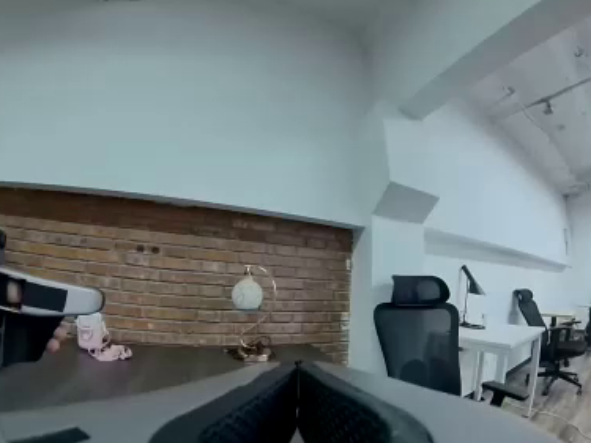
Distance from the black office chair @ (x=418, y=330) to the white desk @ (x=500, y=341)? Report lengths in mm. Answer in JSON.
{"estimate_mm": 660}

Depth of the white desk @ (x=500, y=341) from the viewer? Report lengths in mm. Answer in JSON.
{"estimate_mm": 1144}

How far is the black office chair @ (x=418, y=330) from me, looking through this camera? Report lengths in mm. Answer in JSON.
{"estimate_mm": 1077}

